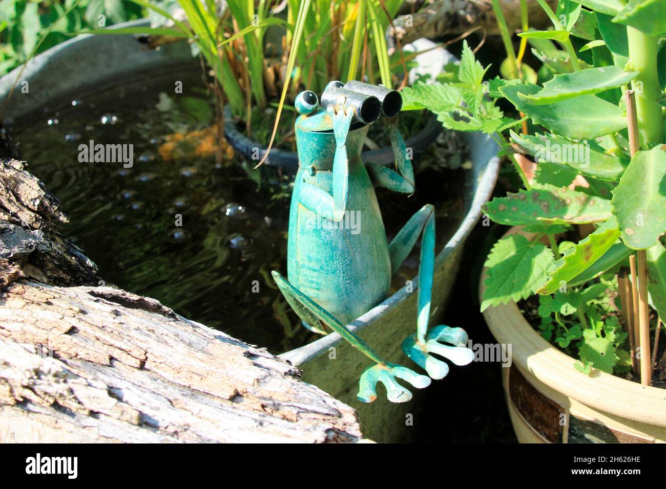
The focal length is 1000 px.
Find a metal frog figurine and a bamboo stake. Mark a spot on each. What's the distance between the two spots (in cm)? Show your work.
Metal frog figurine: pixel (357, 236), depth ≈ 85.2 cm
Bamboo stake: pixel (641, 263), depth ≈ 83.2 cm
Difference in the image plane ≈ 23.6 cm
Depth difference = 85.2 - 83.2 = 2.0 cm
Total distance = √(difference in the image plane² + depth difference²) = √(23.6² + 2.0²) = 23.7 cm
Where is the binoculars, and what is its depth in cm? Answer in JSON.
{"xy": [364, 99], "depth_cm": 77.8}
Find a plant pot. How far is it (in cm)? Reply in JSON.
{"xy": [292, 157], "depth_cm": 109.2}
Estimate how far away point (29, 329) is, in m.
0.749
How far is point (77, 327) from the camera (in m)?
0.753
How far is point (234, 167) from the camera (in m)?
1.204
